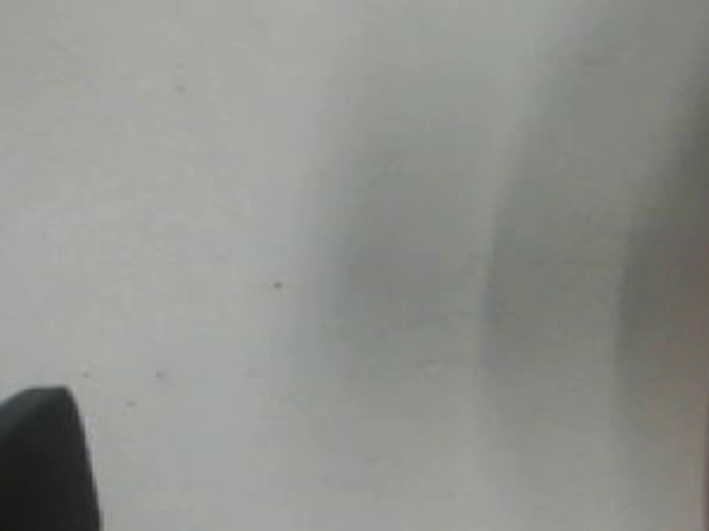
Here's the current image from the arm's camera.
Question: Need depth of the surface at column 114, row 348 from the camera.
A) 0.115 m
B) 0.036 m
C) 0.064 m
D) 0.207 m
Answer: D) 0.207 m

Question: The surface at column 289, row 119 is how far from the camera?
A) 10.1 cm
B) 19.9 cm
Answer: B) 19.9 cm

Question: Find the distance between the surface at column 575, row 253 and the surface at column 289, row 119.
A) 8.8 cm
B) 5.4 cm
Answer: B) 5.4 cm

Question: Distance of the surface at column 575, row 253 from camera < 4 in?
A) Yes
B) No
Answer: B) No

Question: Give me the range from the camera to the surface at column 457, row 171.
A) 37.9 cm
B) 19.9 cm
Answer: B) 19.9 cm

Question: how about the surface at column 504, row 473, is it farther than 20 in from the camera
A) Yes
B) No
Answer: B) No

